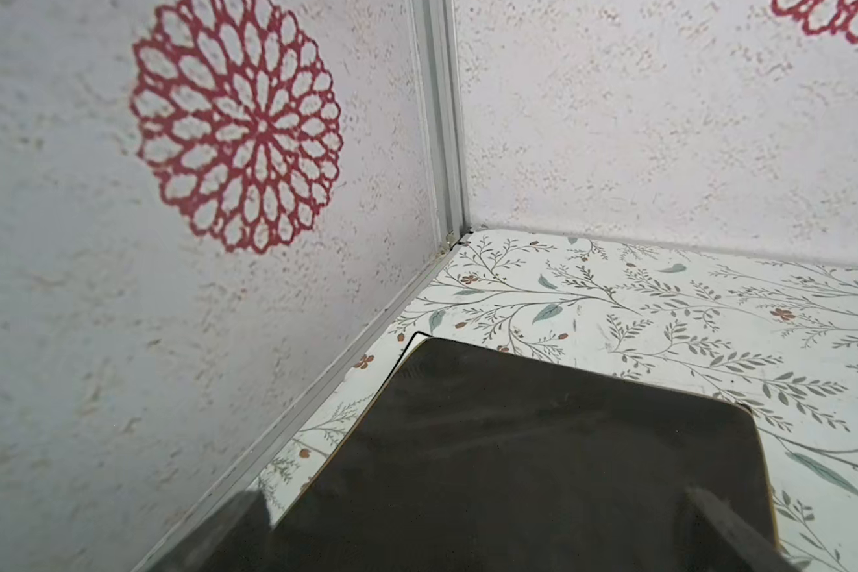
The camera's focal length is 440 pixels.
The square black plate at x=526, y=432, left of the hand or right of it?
right
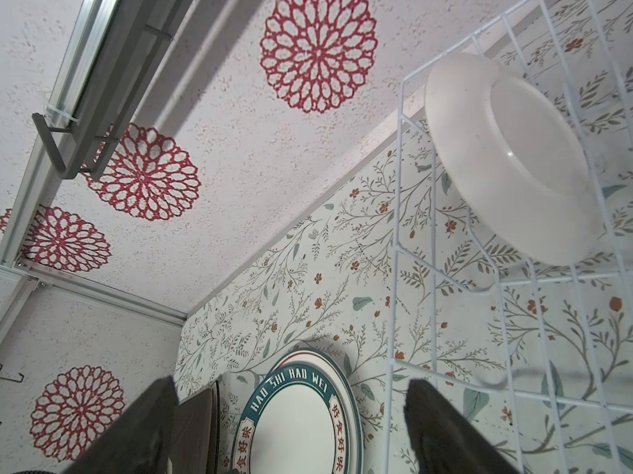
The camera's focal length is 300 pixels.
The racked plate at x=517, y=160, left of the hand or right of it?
right
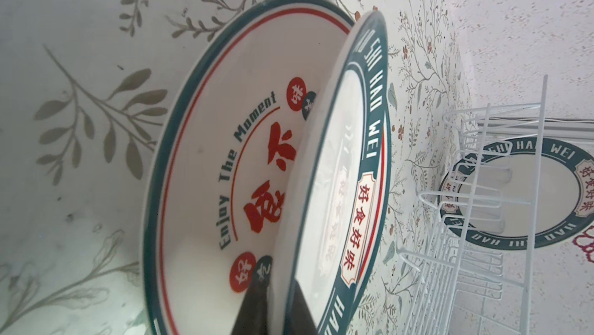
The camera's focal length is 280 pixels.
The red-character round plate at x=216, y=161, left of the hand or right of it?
left
